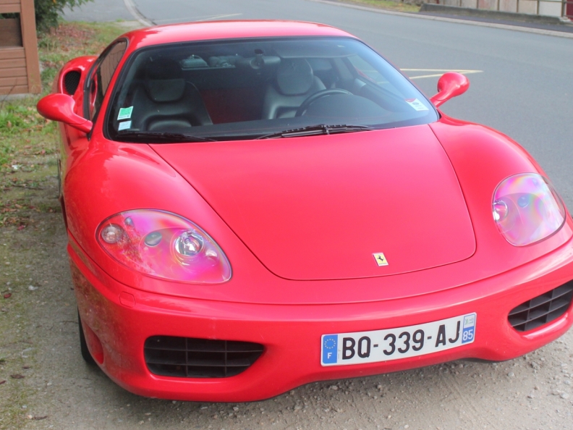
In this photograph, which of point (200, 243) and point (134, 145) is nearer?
point (200, 243)

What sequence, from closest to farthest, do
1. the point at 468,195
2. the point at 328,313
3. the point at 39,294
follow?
1. the point at 328,313
2. the point at 468,195
3. the point at 39,294

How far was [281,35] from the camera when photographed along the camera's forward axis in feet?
13.9

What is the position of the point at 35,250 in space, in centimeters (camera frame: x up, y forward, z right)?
(-21, 488, -146)

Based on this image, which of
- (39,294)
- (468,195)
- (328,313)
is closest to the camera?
(328,313)

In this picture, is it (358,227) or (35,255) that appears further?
(35,255)

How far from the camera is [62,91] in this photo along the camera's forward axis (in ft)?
18.9

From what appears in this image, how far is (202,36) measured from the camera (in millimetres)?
4179

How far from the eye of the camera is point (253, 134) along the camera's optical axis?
11.8 ft

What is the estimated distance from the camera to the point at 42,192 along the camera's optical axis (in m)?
6.13

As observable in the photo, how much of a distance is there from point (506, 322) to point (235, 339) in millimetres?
957

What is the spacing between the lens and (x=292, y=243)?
290 centimetres

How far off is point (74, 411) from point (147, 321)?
0.68m

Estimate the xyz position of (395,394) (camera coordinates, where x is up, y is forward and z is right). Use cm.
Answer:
(-70, 315, 42)

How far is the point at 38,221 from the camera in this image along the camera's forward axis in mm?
5422

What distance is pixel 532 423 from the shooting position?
2.92m

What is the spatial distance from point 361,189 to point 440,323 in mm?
687

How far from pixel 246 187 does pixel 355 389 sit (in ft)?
2.95

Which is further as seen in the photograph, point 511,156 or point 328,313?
point 511,156

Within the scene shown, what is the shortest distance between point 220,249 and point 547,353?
152 cm

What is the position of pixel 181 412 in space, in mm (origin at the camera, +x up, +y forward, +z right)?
(-737, 3114, -388)

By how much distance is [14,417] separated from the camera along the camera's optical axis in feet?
10.2

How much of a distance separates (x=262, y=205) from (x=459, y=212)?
2.48 feet
